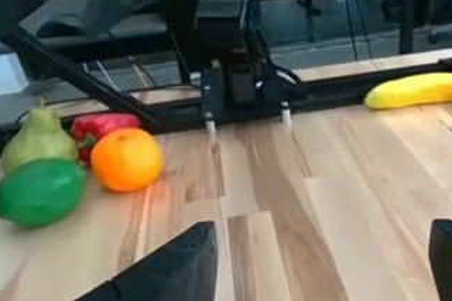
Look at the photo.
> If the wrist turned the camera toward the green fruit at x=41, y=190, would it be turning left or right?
left
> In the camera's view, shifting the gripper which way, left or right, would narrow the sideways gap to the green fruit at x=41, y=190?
left
